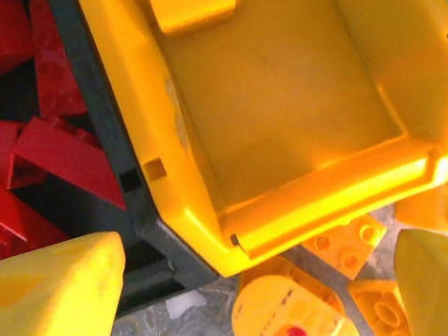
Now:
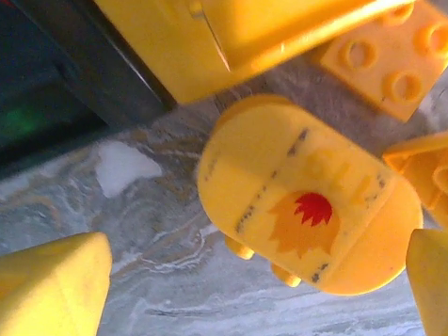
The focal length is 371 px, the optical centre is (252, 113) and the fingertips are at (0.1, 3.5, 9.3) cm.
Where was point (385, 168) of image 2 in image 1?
[337, 312]
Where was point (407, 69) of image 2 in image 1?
[350, 249]
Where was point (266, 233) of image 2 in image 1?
out of view
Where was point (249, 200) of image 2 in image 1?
[260, 330]
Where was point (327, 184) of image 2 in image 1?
[304, 322]
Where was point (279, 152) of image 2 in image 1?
[276, 302]
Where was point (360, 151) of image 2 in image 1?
[323, 302]
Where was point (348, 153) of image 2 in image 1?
[316, 304]
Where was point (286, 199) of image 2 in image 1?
[281, 330]
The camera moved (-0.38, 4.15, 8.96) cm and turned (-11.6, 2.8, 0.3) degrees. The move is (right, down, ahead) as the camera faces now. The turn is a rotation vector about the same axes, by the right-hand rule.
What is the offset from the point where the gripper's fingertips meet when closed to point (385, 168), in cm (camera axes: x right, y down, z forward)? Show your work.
In image 1: (337, 312)
Lens distortion: small
With the camera's turn undone = (337, 312) rotated by (11.6, -2.8, -0.3) degrees = (313, 222)
Disparity in x = 313 - 385 = -72 px
Pixels from centre = 313 - 252 = 61 px
Depth = (focal length · move right - pixels from centre · move ahead) / disparity = (371 · (-0.38) - 61 · 8.96) / (-72) = (-140.98 - 546.56) / (-72) = -687.54 / (-72) = 9.5 cm
Right of the camera = (x - centre x) · depth / focal length = (385 - 252) · 9.5 / 371 = 3.4 cm
Down from the camera = (y - centre y) · depth / focal length = (168 - 113) · 9.5 / 371 = 1.4 cm
From the fingertips = (right, down, depth) - fingertips = (3.4, 1.4, 9.5) - (0.1, 3.5, 9.3) = (3.3, -2.1, 0.2) cm
If I closed now, would that point be between the fingertips? maybe
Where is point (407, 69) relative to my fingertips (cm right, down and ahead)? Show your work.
In image 1: (350, 249)
Lens distortion: small
With the camera's turn undone = (350, 249) rotated by (11.6, -2.8, -0.3) degrees = (327, 167)
Disparity in y = 167 - 69 = 98 px
Pixels from centre = 167 - 113 = 54 px
Depth = (focal length · move down - pixels from centre · move ahead) / disparity = (371 · 4.15 - 54 · 8.96) / 98 = (1539.65 - 483.84) / 98 = 1055.81 / 98 = 10.8 cm
Right of the camera = (x - centre x) · depth / focal length = (407 - 252) · 10.8 / 371 = 4.5 cm
Down from the camera = (y - centre y) · depth / focal length = (69 - 113) · 10.8 / 371 = -1.3 cm
From the fingertips = (right, down, depth) - fingertips = (4.5, -1.3, 10.8) - (0.1, 3.5, 9.3) = (4.4, -4.8, 1.5) cm
If I closed now, would that point be between the fingertips? no
